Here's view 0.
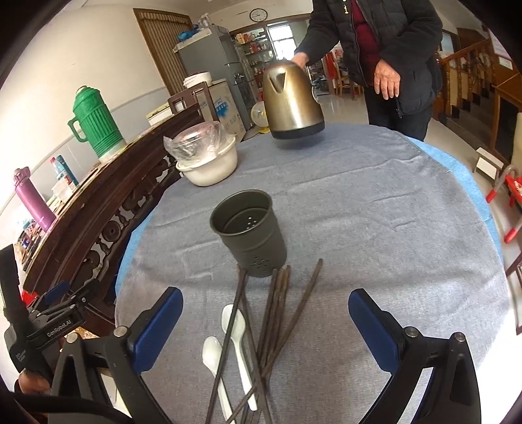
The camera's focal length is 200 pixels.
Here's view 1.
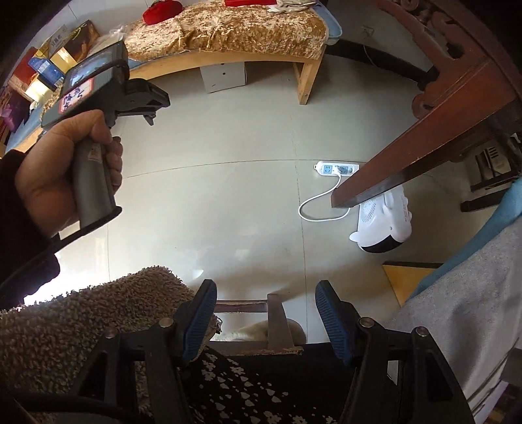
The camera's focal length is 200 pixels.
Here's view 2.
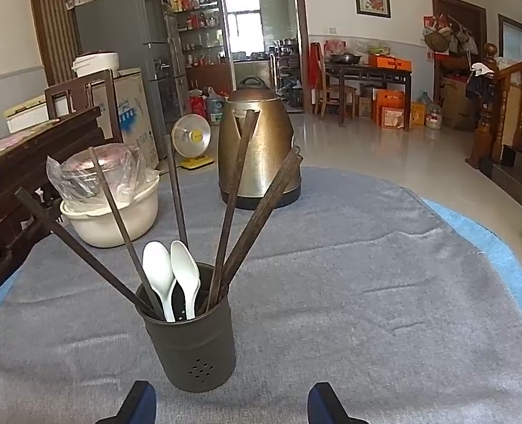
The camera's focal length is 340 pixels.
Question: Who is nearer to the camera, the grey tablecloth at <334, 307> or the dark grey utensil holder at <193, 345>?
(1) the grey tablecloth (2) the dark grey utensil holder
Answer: 2

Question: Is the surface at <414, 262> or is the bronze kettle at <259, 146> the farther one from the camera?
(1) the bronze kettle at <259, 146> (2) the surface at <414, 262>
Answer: 1

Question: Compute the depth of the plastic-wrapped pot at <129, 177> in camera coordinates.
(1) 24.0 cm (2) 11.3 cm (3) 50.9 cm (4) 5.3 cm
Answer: 3

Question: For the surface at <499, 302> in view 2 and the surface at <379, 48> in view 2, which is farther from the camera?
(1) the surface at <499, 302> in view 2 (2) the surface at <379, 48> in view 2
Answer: 2

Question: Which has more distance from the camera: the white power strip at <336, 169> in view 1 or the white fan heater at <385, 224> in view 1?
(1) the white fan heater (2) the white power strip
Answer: 2

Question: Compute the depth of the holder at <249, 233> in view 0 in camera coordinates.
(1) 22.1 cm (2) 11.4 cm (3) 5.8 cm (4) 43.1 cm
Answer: 1

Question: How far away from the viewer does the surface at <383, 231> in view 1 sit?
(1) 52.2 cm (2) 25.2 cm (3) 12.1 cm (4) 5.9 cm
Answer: 1

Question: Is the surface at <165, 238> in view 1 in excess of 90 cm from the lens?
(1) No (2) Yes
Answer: 1

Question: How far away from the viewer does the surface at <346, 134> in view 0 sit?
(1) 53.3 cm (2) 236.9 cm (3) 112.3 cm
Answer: 1

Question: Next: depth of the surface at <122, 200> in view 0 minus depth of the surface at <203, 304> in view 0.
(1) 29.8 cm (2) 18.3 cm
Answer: 2

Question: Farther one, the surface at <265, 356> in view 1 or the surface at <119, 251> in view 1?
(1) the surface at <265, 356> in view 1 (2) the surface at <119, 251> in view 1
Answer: 2

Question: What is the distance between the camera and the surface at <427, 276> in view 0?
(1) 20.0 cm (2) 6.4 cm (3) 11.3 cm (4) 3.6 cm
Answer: 1

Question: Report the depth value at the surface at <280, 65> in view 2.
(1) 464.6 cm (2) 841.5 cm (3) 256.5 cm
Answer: 1

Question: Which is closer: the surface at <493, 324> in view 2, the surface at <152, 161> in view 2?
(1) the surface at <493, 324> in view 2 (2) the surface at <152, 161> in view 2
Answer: 1

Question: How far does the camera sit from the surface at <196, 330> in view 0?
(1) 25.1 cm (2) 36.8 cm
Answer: 1

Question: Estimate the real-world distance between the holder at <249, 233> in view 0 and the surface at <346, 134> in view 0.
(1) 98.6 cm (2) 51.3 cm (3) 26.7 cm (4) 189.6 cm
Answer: 2

